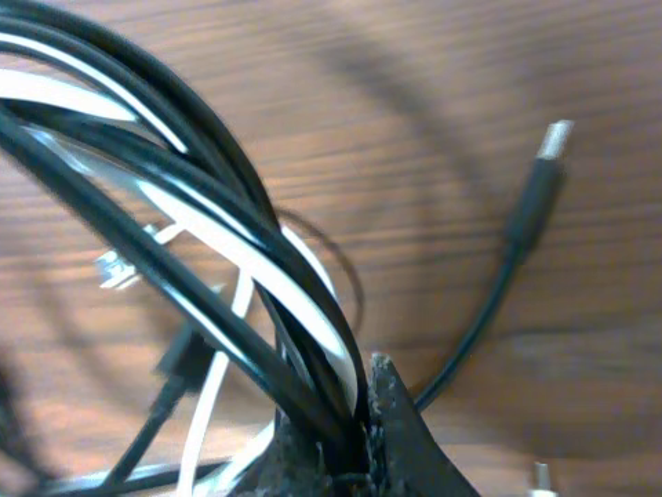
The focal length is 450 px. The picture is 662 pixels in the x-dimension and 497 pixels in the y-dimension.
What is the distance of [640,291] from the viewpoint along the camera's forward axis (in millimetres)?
137

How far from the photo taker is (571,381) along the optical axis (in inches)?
5.34

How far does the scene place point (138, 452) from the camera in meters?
0.159

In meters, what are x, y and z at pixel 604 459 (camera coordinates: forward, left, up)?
(0.129, -0.081, -0.062)

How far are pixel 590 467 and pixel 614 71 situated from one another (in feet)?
0.434

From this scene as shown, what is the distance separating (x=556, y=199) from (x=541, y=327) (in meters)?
0.044

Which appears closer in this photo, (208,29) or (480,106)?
(480,106)

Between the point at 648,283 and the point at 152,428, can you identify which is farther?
the point at 152,428

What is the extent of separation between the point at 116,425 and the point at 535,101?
0.192 m

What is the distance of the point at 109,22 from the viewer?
0.209 metres

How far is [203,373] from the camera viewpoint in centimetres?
16.0

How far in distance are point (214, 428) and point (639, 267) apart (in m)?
0.150

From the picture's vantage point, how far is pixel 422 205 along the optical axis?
0.158 metres

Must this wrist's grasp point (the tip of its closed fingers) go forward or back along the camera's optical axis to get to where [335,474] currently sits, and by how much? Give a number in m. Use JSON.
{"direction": "back", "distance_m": 0.039}

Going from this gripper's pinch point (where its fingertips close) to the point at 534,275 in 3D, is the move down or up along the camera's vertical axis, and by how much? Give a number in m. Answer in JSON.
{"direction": "up", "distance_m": 0.026}

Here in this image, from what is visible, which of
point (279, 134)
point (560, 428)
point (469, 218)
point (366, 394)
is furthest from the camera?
point (279, 134)

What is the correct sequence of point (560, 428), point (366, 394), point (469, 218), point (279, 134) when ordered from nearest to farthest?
point (366, 394)
point (560, 428)
point (469, 218)
point (279, 134)

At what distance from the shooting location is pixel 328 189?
0.167 m

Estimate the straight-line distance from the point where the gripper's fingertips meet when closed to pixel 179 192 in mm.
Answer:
56

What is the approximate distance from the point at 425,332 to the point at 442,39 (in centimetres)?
11.2

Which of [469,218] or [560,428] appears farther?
[469,218]

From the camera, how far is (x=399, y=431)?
6.4cm

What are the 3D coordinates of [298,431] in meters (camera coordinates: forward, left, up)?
(0.065, 0.005, -0.026)

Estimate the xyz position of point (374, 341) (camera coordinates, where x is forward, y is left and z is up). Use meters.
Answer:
(0.151, -0.015, -0.031)

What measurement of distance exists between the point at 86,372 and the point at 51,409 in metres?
0.019

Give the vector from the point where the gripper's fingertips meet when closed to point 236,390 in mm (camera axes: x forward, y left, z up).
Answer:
(62, 35, -15)

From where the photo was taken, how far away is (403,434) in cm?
6.3
